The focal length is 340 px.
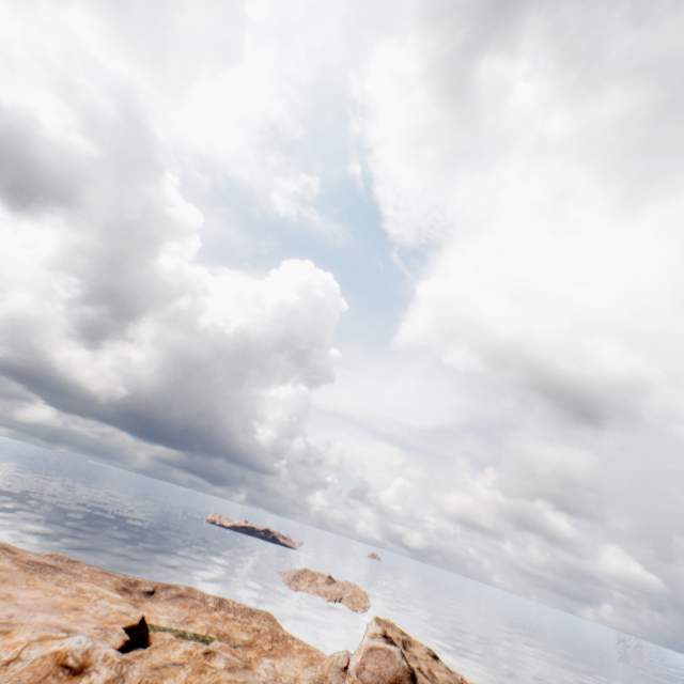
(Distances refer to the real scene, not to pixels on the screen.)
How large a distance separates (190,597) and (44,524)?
65.4 metres

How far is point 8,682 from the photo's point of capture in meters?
16.2

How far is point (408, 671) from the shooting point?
1372 inches

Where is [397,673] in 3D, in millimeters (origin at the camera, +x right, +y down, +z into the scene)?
(5572, 33597, 34625)

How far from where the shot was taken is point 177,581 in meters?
70.4

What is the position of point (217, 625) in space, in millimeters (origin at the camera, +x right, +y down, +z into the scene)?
(-13789, 31424, 37875)

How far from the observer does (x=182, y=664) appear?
69.7ft

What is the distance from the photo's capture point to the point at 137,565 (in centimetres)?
7212

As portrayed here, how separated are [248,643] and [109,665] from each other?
24.0m

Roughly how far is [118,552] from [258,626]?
55125 mm

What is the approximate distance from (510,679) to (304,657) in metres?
69.1

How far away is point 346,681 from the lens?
34.7 metres

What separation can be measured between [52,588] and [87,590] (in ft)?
9.42

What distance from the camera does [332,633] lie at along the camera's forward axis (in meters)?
69.9

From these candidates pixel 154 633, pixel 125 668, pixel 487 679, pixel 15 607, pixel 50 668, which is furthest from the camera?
pixel 487 679

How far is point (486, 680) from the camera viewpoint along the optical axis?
71688 millimetres

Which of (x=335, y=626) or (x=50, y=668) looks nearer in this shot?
(x=50, y=668)

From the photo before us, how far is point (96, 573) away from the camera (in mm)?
35281

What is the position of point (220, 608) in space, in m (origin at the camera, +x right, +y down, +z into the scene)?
(-14.80, 32.53, 41.72)

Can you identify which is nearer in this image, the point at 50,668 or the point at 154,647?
the point at 50,668

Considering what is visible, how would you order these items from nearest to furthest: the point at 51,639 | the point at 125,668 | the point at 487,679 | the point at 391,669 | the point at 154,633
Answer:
the point at 125,668
the point at 51,639
the point at 154,633
the point at 391,669
the point at 487,679

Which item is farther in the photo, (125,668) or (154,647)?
(154,647)

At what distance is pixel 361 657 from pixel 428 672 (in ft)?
32.7
